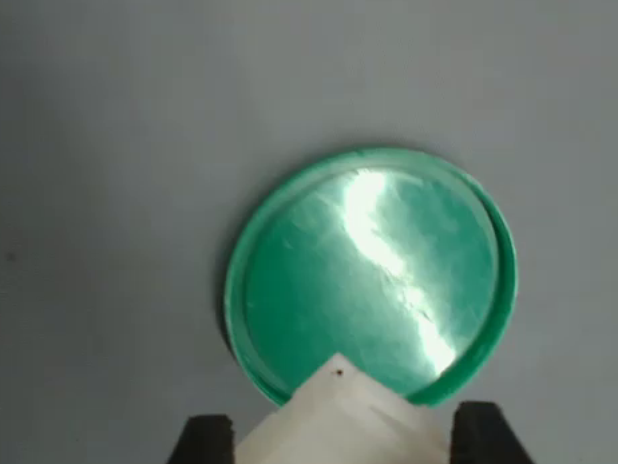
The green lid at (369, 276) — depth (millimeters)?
about 235 millimeters
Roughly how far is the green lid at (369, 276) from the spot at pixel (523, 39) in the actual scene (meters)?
about 0.078 meters
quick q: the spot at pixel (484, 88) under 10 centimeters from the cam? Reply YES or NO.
NO
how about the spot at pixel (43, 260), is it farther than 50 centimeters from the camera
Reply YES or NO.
NO
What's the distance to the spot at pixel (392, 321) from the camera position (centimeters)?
about 24.0 centimeters
